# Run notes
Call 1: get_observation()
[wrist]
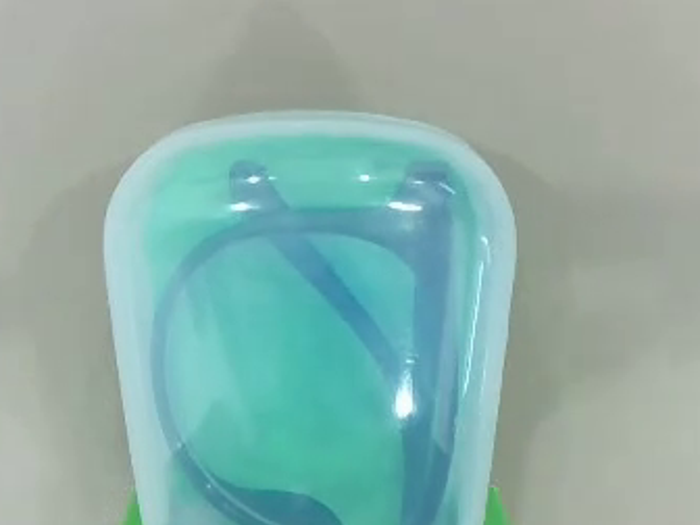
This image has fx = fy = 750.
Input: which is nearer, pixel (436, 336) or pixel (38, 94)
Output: Pixel (436, 336)
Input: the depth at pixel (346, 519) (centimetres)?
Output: 11.2 centimeters
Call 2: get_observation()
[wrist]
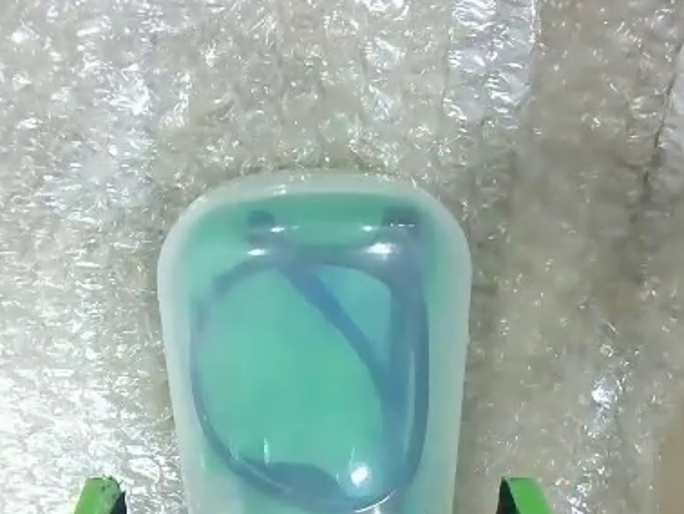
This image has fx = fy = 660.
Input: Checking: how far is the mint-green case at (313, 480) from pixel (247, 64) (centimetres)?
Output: 9.2 centimeters
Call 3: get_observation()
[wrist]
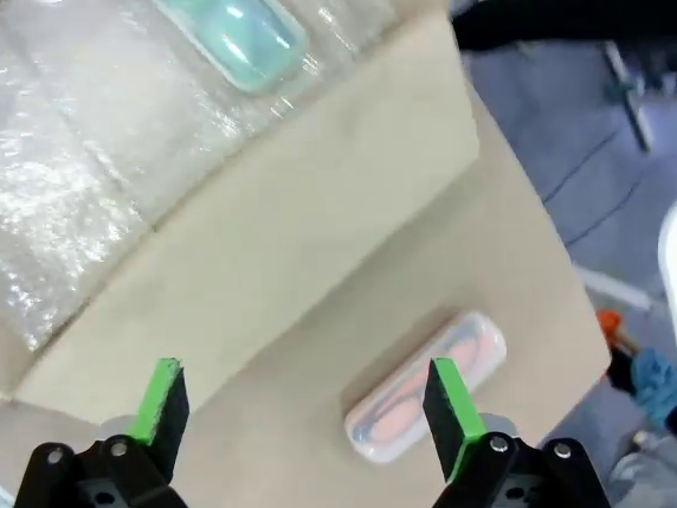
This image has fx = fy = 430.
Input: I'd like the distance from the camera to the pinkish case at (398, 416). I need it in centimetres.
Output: 37.3 centimeters
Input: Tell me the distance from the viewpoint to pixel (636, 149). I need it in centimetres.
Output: 147.7 centimeters
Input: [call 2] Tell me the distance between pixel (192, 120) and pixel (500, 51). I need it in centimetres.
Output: 6.9 centimeters
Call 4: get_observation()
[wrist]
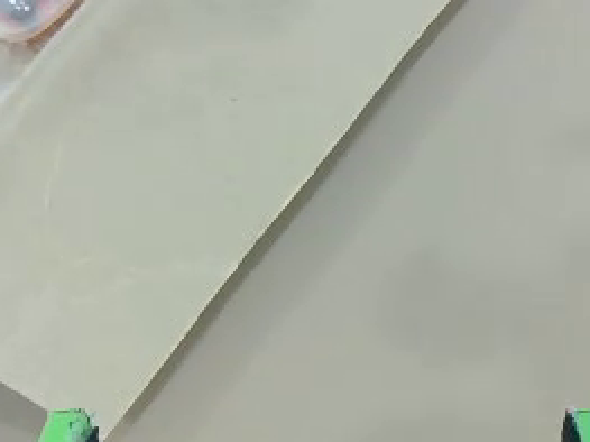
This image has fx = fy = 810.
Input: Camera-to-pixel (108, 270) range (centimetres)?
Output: 33.1 centimeters
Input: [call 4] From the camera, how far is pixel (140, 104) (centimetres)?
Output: 31.7 centimeters
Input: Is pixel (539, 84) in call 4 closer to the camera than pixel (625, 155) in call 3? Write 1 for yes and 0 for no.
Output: 1
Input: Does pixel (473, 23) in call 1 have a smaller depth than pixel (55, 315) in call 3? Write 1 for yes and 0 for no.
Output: 1
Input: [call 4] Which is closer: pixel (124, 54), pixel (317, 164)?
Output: Pixel (124, 54)
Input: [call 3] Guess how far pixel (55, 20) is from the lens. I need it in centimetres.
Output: 23.5 centimeters
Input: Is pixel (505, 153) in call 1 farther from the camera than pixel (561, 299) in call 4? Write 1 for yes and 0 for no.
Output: 0
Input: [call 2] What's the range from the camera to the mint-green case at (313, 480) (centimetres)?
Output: 13.9 centimeters
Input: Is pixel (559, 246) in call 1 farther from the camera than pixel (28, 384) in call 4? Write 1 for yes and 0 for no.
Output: 0
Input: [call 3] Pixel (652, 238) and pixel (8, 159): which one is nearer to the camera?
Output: Pixel (8, 159)
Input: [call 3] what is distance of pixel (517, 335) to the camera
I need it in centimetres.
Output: 39.4 centimeters
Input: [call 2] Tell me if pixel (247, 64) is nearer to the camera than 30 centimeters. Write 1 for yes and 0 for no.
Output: 1
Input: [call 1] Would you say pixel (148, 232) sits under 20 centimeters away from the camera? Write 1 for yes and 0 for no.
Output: 1
